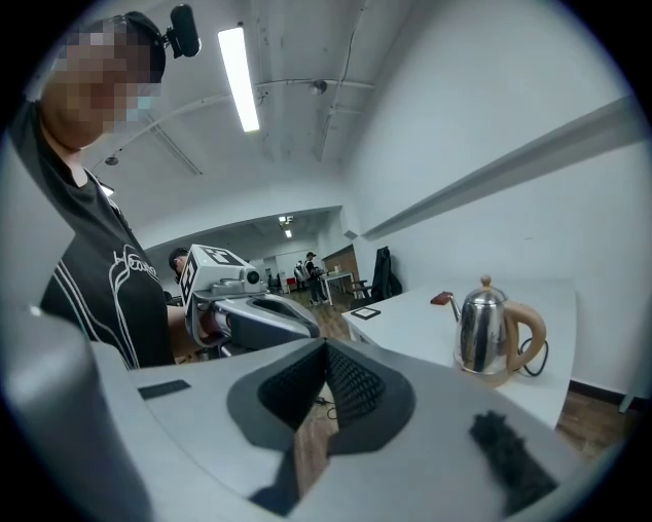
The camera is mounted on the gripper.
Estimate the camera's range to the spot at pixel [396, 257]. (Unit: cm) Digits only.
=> 209.7
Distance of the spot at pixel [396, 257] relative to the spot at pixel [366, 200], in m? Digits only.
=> 0.977
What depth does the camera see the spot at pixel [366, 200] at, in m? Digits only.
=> 2.281
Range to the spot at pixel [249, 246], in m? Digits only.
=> 4.965
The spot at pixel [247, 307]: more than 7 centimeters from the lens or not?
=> Yes.
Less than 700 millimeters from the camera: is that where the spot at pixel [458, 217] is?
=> No.
